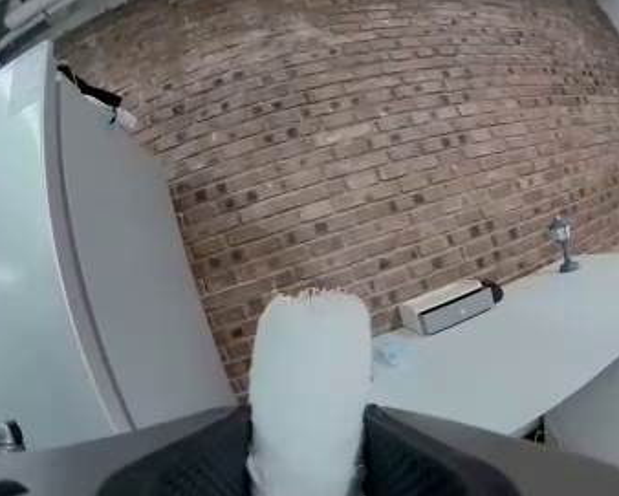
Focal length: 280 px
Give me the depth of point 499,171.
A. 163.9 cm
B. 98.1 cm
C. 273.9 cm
B. 98.1 cm
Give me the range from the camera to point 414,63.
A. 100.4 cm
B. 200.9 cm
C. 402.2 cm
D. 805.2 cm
A. 100.4 cm
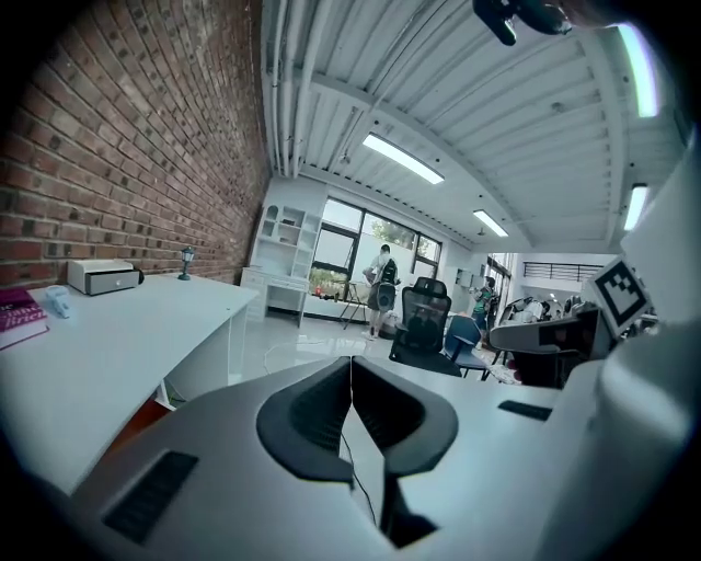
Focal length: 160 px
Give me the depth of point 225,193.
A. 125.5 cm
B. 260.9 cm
A. 125.5 cm
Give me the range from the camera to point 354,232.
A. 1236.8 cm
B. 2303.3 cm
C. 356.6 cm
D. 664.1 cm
C. 356.6 cm
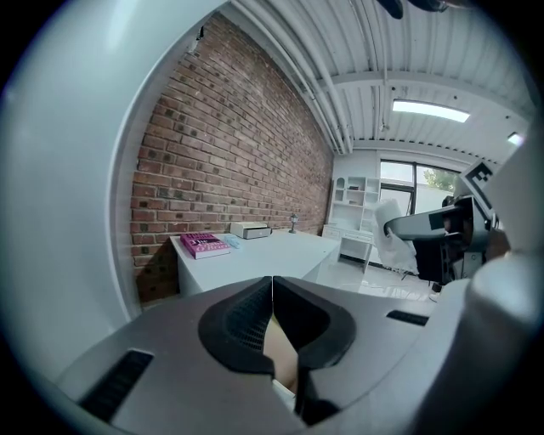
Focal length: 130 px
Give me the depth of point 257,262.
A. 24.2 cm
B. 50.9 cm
B. 50.9 cm
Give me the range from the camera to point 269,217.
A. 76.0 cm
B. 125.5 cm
B. 125.5 cm
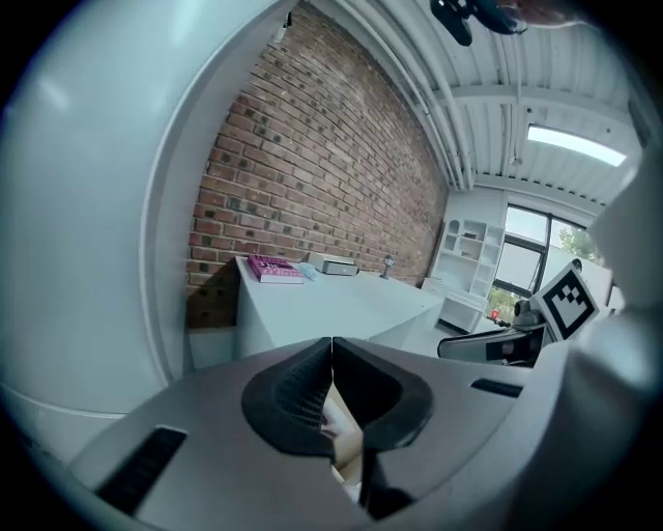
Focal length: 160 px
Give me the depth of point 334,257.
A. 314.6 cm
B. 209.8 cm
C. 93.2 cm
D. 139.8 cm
C. 93.2 cm
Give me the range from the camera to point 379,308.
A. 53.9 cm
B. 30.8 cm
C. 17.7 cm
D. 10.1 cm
A. 53.9 cm
